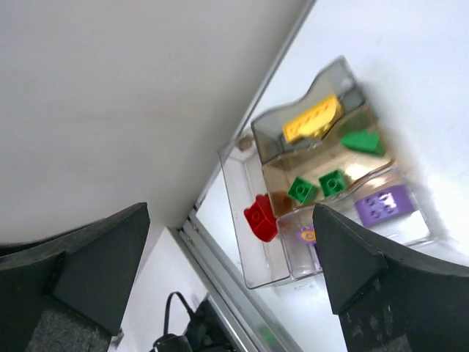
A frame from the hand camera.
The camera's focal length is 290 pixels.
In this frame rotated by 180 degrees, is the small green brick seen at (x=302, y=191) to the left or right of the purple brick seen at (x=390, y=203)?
right
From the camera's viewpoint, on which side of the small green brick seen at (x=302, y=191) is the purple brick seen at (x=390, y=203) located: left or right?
right
